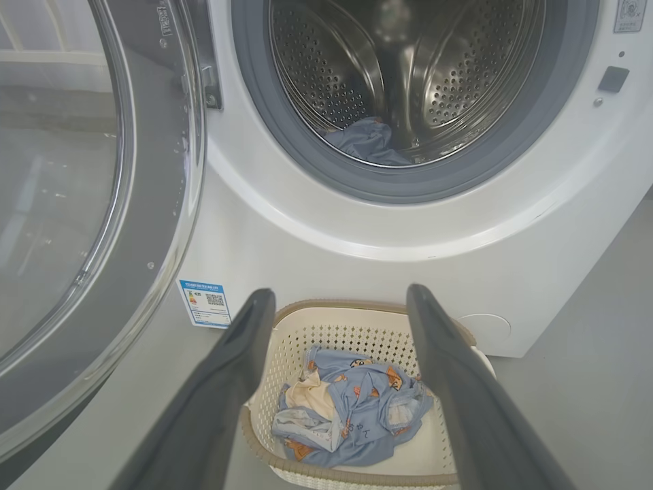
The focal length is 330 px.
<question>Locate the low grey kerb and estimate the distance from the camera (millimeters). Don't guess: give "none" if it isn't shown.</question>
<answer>none</answer>
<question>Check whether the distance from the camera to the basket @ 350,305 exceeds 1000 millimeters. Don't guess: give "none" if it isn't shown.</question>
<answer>No.</answer>
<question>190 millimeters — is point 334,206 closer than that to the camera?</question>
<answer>No.</answer>
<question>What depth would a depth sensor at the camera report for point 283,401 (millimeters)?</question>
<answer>464 millimeters.</answer>
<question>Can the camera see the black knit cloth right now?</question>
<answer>No.</answer>
